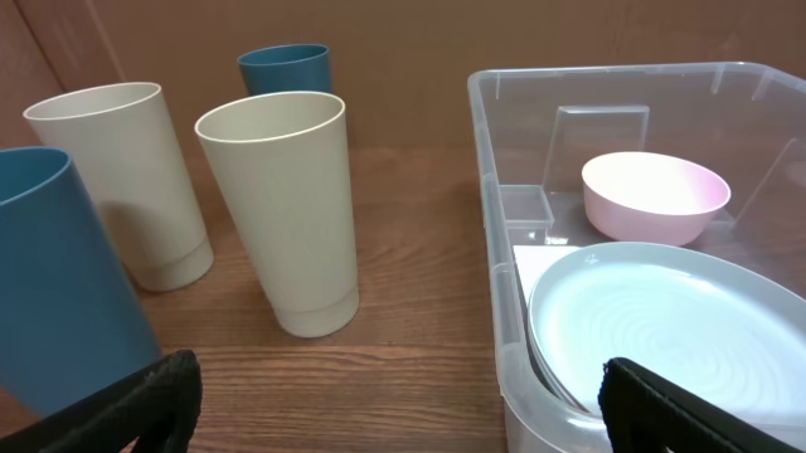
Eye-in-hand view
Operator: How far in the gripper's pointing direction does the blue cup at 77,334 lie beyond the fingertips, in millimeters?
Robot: It's 100 millimeters.
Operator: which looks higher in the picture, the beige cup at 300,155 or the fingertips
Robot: In the picture, the beige cup at 300,155 appears higher than the fingertips.
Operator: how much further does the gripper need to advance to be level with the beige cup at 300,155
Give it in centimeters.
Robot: Roughly 14.8 centimeters ahead of the tips.
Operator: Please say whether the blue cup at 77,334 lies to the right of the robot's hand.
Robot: no
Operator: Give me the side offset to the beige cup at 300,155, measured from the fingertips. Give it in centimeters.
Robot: For the beige cup at 300,155: 5.7 centimeters left.
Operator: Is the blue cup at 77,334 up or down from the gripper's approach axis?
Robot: You'd move down.
